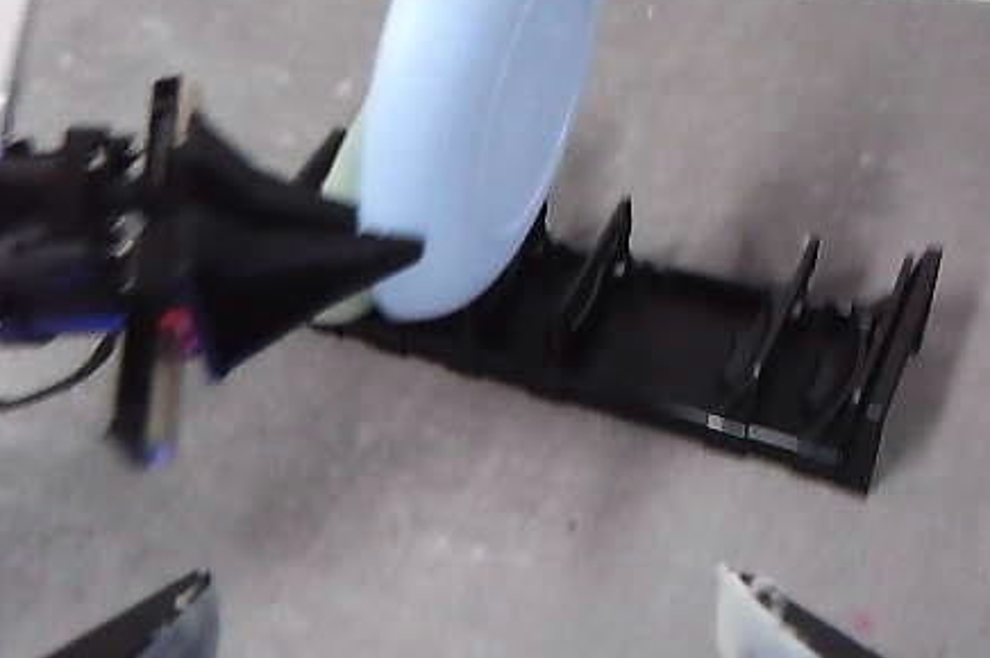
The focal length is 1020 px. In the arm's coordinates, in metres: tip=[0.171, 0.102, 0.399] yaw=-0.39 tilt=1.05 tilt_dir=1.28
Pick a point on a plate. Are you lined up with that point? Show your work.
Plate: pixel (482, 76)
Where the gripper would land if lowered vertically: below the image
Error right in the image ~ -0.019 m
Error up in the image ~ 0.266 m
Image right, in the arm's axes = (cos(yaw), sin(yaw)) = (cos(-0.39), sin(-0.39)) = (0.925, -0.380)
Image up, in the arm's axes = (-sin(yaw), cos(yaw)) = (0.380, 0.925)
Move = error right * image right + error up * image up = -0.019 * (0.925, -0.380) + 0.266 * (0.380, 0.925) = (0.084, 0.253) m
New position = tip + move = (0.171, 0.102) + (0.084, 0.253) = (0.255, 0.355) m
Length of the move = sqrt(0.084**2 + 0.253**2) = 0.267 m
Lined up (within 0.02 m)? 0.267 >= 0.02, so no
